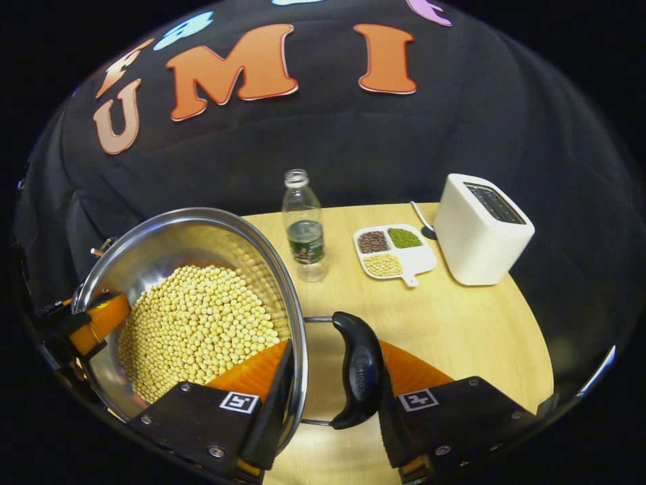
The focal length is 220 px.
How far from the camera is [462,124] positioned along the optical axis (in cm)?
46.5

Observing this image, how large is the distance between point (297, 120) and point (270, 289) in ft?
1.54

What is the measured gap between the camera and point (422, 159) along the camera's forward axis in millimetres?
564

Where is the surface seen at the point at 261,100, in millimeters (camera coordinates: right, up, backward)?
(-148, 388, -393)

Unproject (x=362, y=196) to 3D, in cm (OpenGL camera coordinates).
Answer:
(11.9, 15.9, -63.1)

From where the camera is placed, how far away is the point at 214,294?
0.629 ft

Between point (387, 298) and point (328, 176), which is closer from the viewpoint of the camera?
point (387, 298)

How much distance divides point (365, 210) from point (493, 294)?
0.40 metres

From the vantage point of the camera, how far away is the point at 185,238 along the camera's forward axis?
0.627 ft

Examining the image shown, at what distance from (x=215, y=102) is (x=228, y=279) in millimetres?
497

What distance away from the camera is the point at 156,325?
0.533 feet

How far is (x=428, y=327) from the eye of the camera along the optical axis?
28.3 cm

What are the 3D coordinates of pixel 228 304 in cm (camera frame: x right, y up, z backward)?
(-9.1, -6.8, -18.5)

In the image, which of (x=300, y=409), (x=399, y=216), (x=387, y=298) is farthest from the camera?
(x=399, y=216)

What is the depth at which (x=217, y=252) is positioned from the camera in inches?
7.86

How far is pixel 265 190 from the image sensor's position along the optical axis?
0.57m

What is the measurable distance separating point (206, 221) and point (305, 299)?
23.3 centimetres

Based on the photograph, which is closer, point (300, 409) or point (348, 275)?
point (300, 409)

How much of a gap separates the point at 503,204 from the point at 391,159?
1.142 feet

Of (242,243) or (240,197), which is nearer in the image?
(242,243)

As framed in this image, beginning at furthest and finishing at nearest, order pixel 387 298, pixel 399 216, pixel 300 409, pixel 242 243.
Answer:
pixel 399 216, pixel 387 298, pixel 242 243, pixel 300 409

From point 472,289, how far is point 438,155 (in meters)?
0.48

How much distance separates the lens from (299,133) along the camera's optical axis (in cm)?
46.8
